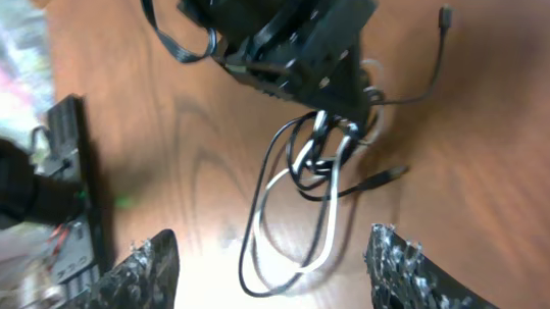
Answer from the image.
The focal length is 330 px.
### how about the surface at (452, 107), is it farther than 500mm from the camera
no

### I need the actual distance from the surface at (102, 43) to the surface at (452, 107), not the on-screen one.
601mm

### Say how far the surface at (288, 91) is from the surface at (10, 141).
353mm

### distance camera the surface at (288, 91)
188mm

